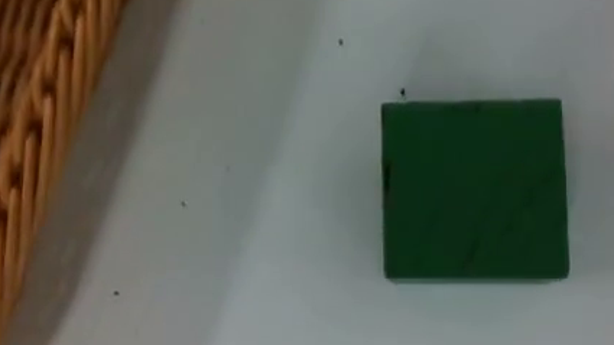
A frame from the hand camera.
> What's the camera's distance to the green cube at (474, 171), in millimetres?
Roughly 236 millimetres.
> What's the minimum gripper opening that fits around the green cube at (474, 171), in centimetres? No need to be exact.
Roughly 5 centimetres.
